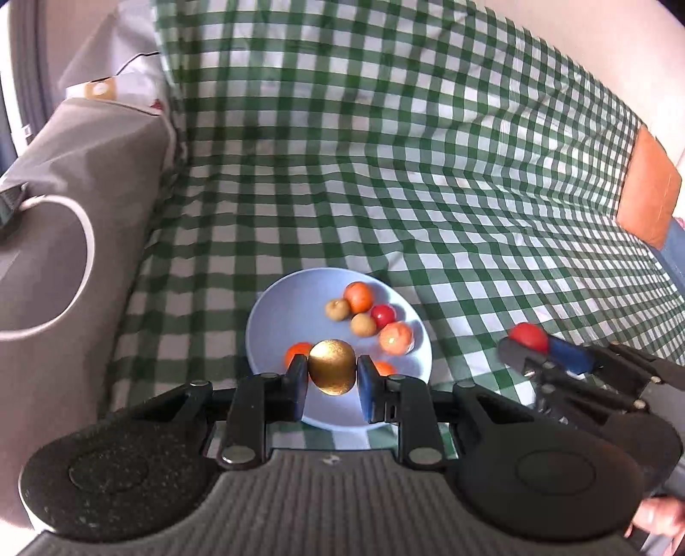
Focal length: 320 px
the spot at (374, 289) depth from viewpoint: 37.1 cm
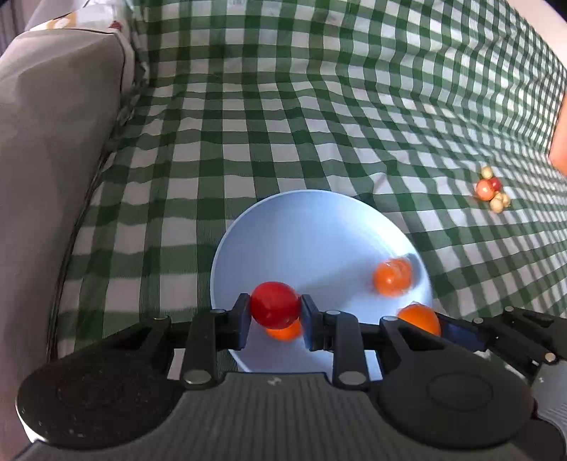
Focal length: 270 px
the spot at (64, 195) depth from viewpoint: 17.4 cm
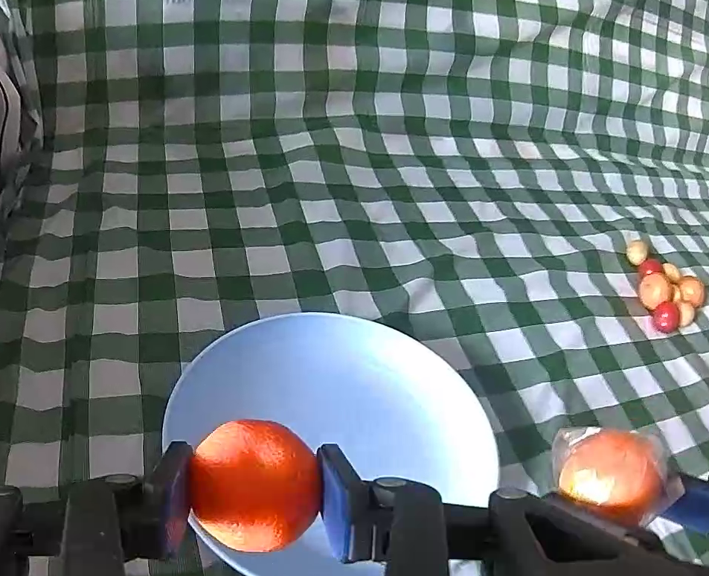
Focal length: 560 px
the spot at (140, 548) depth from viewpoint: 9.0 cm
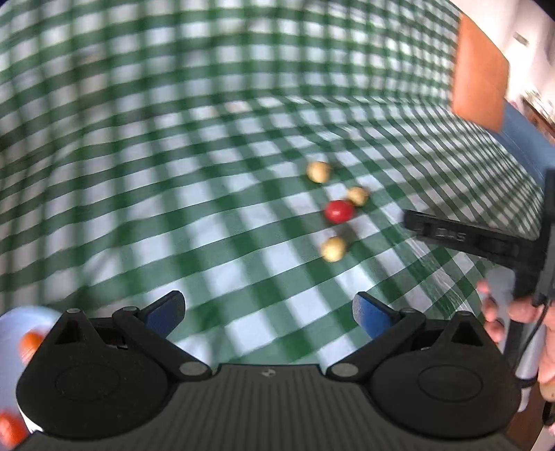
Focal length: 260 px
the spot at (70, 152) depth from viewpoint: 29.0 cm
